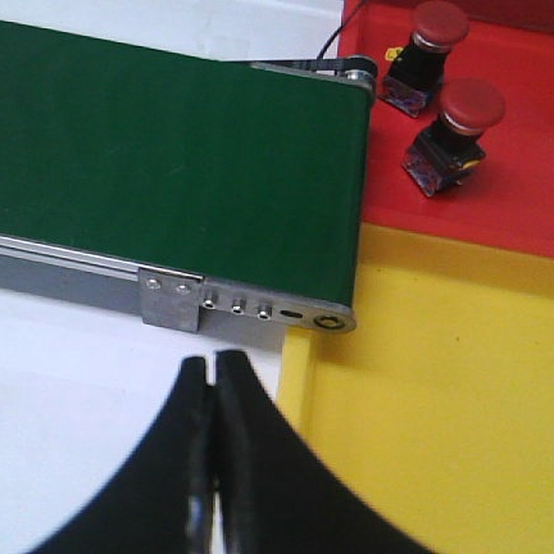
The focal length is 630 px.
Tallying items from right to left across the image, does the metal bracket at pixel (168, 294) get tallied before the red button at pixel (439, 21)?
A) yes
B) no
Answer: B) no
Which half of the photo, right or left, would you crop off to get rid of the metal bracket?
A) left
B) right
Answer: A) left
If the red tray at pixel (544, 195) must end up exactly halfway across the photo, which way does it travel, left or right?
A) right
B) left
Answer: B) left
